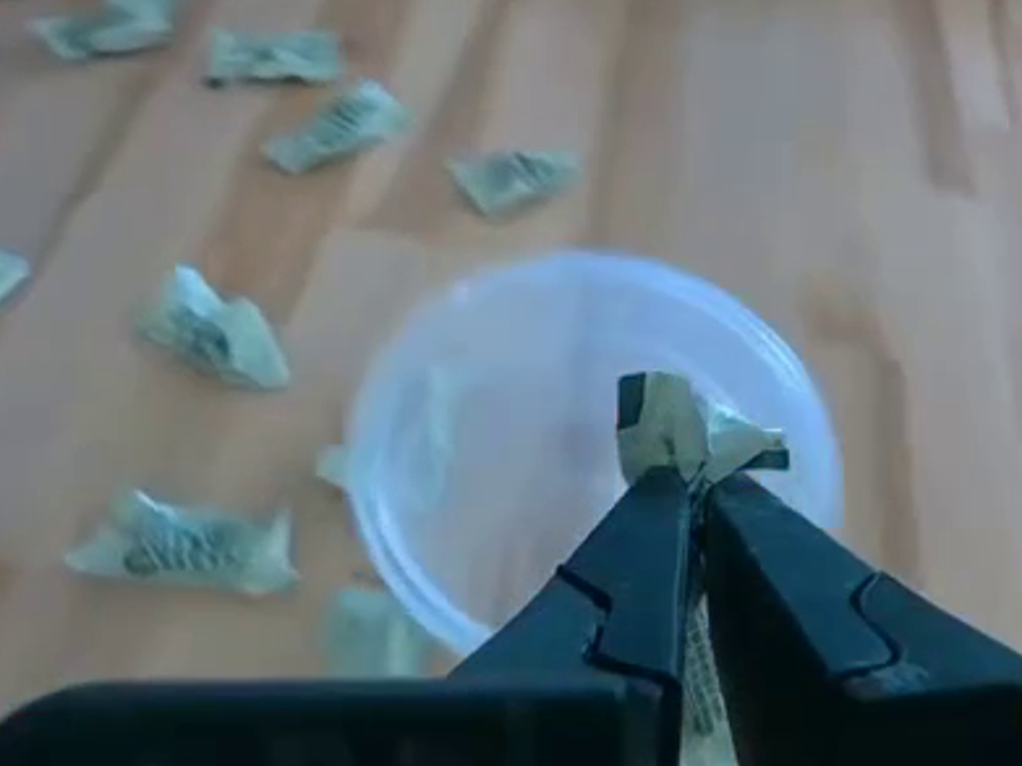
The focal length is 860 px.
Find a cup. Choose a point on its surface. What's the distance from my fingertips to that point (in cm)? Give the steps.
Where the fingertips would meet: at (713, 514), depth ≈ 10.9 cm
Cup: at (581, 466), depth ≈ 26.3 cm
Ahead = object depth - fingertip depth = 26.3 - 10.9 = 15.4 cm
Right of the fingertips ≈ -2.6 cm
Down from the fingertips ≈ 1.2 cm
Straight-line distance = sqrt(ahead^2 + right^2 + down^2) = sqrt(15.4^2 + (-2.6)^2 + 1.2^2) = 15.7 cm
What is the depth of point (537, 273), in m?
0.211
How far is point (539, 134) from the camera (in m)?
0.360
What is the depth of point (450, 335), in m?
0.203
